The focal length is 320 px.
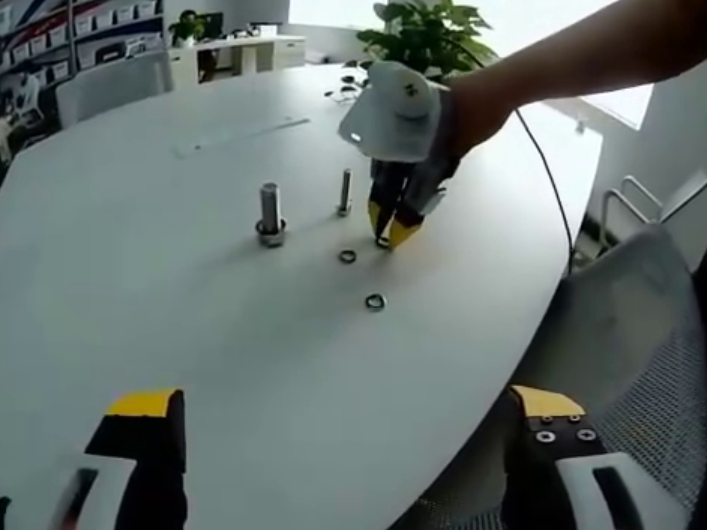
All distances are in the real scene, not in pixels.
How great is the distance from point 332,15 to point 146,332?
3.99 m

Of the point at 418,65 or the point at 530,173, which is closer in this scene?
the point at 530,173

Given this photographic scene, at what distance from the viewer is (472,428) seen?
214 mm

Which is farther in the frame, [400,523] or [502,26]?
[502,26]

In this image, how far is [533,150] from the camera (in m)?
0.73

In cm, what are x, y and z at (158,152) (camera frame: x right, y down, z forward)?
(-36.6, -21.2, 48.9)

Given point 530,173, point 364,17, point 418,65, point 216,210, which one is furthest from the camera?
point 364,17

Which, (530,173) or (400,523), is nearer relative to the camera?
(400,523)

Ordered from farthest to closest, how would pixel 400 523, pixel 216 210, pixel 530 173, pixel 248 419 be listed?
pixel 530 173 > pixel 216 210 > pixel 248 419 > pixel 400 523

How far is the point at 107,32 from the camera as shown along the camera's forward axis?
8.462ft

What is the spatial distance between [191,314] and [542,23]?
2.79 meters

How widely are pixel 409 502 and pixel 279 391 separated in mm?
127

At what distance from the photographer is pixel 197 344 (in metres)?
0.24

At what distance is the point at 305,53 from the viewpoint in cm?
308.1

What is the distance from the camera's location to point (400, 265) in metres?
0.34

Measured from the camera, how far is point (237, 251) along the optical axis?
12.81 inches

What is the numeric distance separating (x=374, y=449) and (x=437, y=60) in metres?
0.90

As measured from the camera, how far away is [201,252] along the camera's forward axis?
317 mm

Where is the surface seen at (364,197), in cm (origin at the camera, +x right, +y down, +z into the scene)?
(1.5, -9.2, 42.7)

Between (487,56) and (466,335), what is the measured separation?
32.49 inches

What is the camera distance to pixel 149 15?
289.6cm

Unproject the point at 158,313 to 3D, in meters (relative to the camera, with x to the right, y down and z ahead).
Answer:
(-0.181, 0.046, 0.254)

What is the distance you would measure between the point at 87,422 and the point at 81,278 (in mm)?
179
